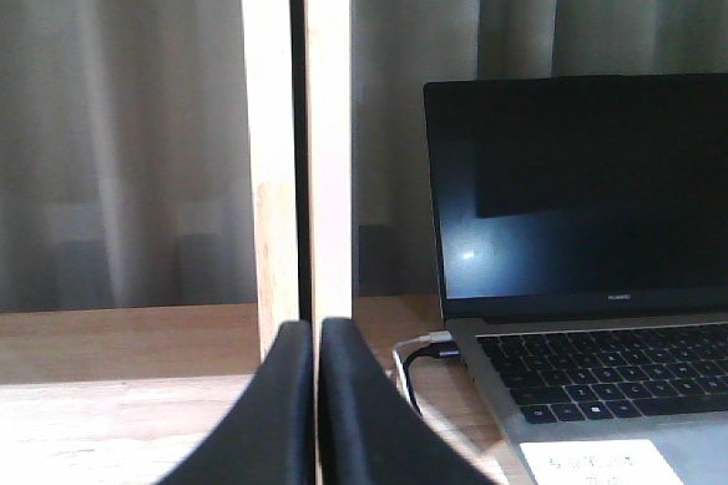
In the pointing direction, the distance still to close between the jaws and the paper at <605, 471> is 170 mm.
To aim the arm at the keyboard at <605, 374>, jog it 213 mm to the right and 202 mm down.
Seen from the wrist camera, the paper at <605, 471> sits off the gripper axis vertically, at 198 mm down.
